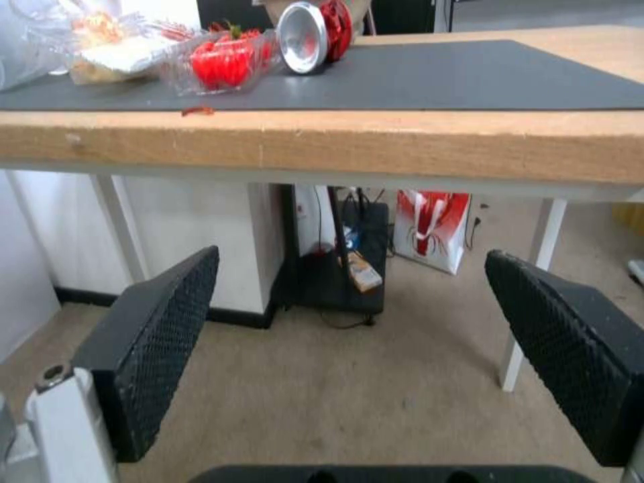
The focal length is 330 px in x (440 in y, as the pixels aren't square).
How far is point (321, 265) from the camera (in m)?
1.284
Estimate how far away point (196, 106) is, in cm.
25.2
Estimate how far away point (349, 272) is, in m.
1.162
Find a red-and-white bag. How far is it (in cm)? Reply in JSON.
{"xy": [430, 217], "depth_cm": 129.3}
